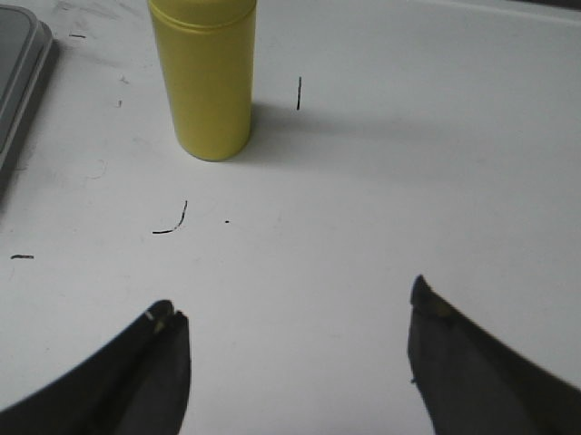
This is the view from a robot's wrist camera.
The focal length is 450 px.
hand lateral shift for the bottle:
Left 5.8 centimeters.
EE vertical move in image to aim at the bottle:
Up.
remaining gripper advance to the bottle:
19.9 centimeters.
